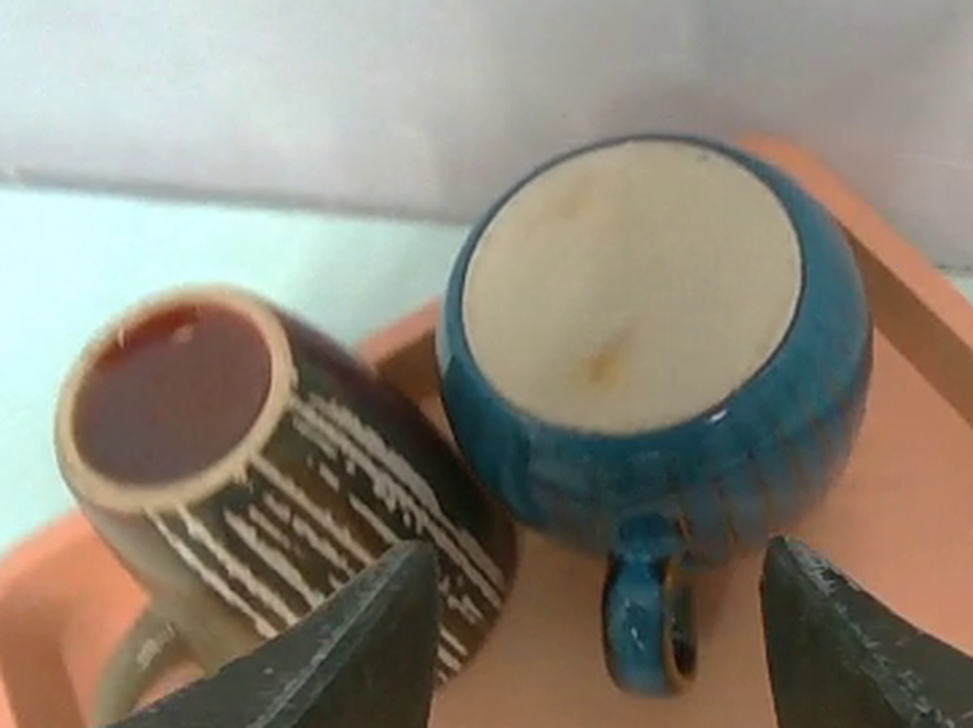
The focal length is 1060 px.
- Swiping on a touchscreen showing this image from the brown striped mug at [286, 468] straight over to the blue mug at [657, 347], would the swipe go left or right? Return JSON.
- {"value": "right"}
- A vertical line sweeps across the photo from right to left. Which does it reach last, the brown striped mug at [286, 468] or the blue mug at [657, 347]? Return JSON.
- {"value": "the brown striped mug"}
- Would a line sliding down from the top of the photo reach the brown striped mug at [286, 468] before the blue mug at [657, 347]? Return JSON.
- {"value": "no"}
